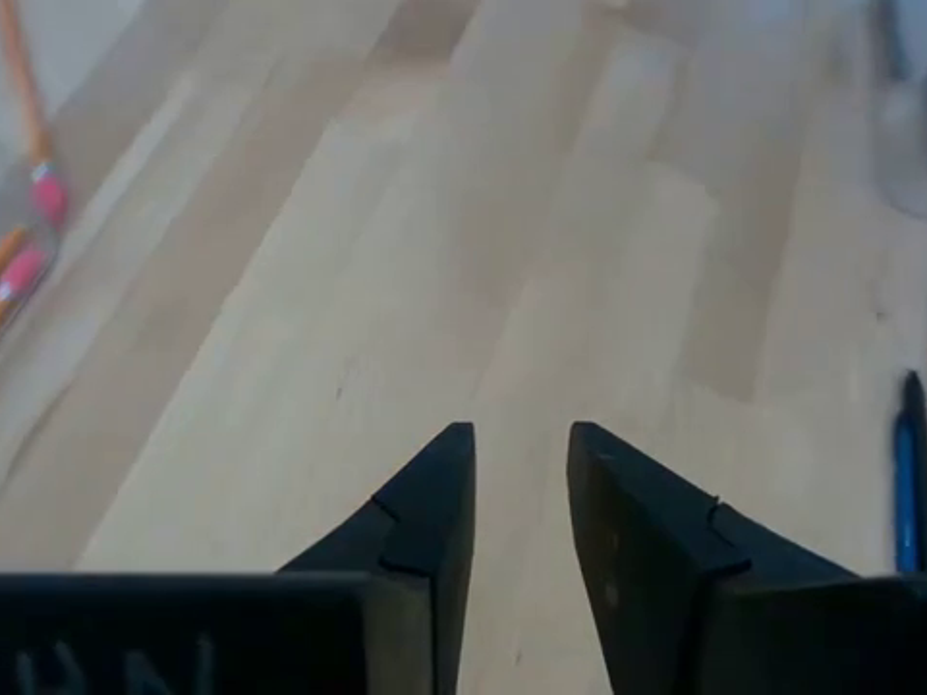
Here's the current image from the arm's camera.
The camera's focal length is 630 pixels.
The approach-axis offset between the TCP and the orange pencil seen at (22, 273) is 0.213m.
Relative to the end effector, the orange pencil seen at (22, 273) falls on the left.
